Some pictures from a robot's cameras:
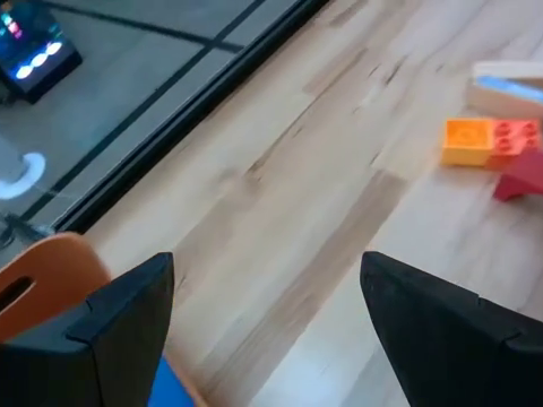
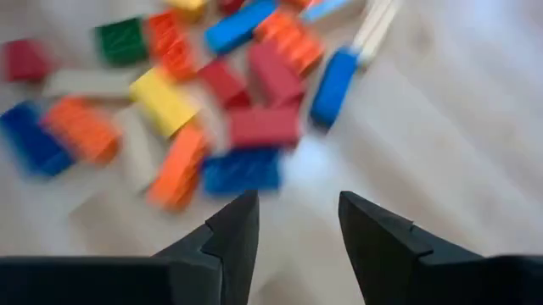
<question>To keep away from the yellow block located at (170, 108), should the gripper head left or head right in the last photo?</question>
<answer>Right</answer>
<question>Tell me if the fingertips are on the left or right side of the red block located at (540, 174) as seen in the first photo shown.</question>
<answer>Left</answer>
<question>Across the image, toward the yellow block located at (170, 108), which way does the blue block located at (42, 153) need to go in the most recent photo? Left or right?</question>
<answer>Right</answer>
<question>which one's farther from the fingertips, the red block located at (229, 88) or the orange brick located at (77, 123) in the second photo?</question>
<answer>The orange brick</answer>
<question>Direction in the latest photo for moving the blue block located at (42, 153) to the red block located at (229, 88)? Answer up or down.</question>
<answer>Up</answer>
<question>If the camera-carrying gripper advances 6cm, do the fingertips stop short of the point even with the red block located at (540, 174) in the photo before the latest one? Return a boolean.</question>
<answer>True</answer>
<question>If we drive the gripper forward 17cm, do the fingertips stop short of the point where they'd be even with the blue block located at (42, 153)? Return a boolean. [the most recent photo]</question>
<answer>False</answer>
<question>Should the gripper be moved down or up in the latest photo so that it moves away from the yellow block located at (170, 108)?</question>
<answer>Down</answer>
